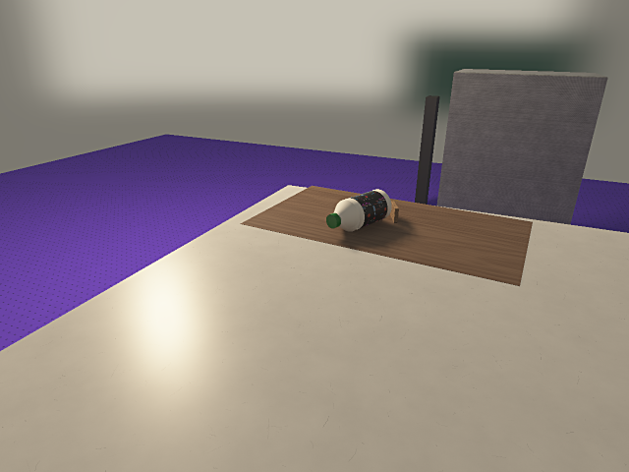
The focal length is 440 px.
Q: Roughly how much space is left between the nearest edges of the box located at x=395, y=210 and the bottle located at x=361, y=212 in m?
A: 0.007
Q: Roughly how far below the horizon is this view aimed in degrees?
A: 23
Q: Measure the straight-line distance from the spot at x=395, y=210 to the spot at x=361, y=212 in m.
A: 0.108
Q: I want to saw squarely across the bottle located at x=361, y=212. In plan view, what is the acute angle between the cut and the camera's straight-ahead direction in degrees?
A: 45
